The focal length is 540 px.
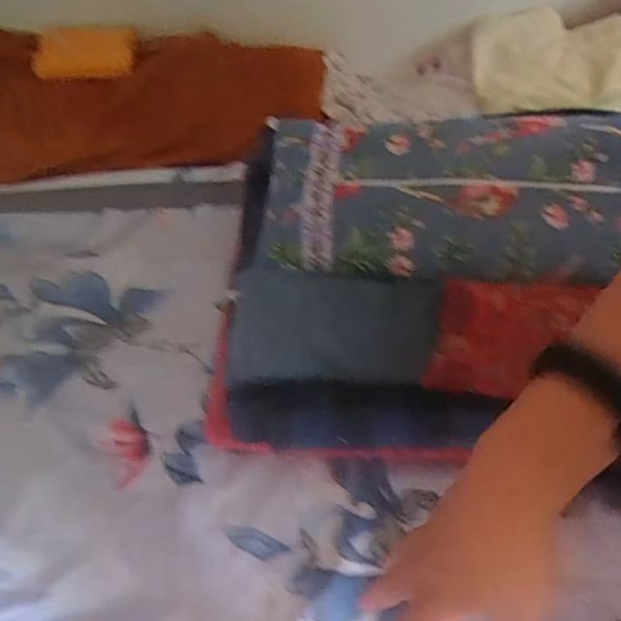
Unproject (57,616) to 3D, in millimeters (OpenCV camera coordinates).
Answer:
(-236, 285, 506)

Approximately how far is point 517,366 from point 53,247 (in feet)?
1.82

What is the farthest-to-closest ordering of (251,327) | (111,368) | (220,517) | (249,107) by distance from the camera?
(249,107) → (111,368) → (220,517) → (251,327)

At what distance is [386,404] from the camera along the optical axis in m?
0.49

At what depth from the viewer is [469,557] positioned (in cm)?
30.8

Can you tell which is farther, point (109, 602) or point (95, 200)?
point (95, 200)

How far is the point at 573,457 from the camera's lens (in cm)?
28.7

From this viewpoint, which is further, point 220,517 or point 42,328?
point 42,328

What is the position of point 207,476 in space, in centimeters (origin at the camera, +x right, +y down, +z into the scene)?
(-10.3, 16.6, 54.4)

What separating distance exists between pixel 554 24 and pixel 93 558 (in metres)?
0.79

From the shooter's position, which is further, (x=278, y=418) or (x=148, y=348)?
(x=148, y=348)

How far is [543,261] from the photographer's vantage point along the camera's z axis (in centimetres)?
47.6

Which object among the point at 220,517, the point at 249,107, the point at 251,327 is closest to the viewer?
the point at 251,327

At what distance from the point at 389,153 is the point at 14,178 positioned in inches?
20.23

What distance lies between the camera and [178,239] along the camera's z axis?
661 mm

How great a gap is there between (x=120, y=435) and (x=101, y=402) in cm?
4.2

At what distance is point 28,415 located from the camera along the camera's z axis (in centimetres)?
57.3

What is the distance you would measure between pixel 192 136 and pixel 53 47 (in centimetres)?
21.0

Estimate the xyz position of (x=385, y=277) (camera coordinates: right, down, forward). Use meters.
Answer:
(0.068, -0.030, 0.497)

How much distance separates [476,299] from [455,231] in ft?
0.22

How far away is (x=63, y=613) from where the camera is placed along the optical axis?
1.664ft

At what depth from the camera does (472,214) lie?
1.584 feet

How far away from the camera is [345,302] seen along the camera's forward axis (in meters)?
0.48
